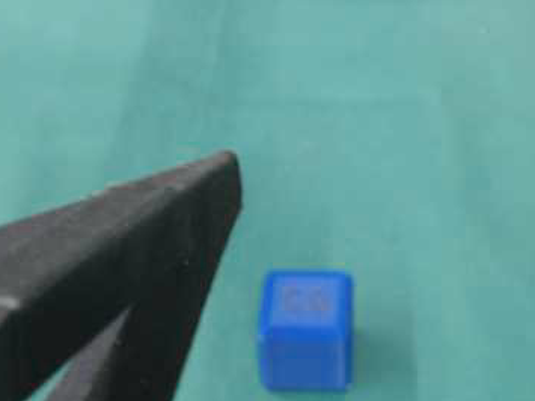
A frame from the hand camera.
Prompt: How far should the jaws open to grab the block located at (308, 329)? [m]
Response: 0.038 m

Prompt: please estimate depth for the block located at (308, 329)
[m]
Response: 0.401 m

